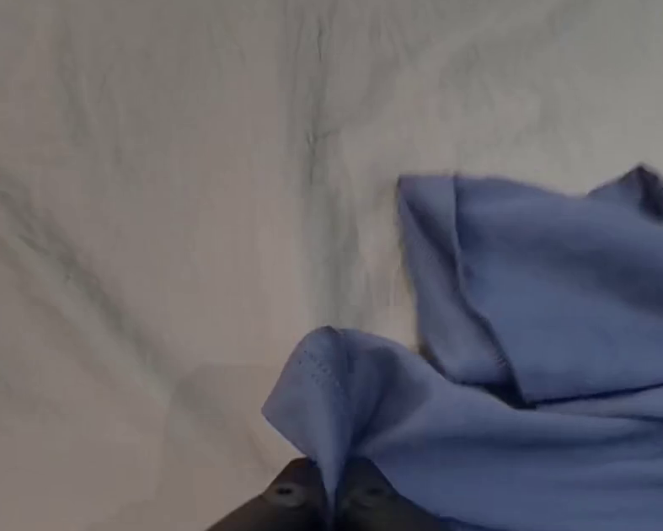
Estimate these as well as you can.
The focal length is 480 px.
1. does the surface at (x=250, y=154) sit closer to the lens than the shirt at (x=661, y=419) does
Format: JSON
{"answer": false}
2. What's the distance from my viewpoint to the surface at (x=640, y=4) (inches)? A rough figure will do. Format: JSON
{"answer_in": 13}
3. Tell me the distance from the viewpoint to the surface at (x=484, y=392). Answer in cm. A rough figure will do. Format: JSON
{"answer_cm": 16}
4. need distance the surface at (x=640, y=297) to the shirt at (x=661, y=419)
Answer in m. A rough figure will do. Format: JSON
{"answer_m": 0.05}
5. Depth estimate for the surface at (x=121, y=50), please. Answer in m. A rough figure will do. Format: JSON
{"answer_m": 0.26}
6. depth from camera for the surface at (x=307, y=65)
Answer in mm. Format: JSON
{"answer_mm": 245}
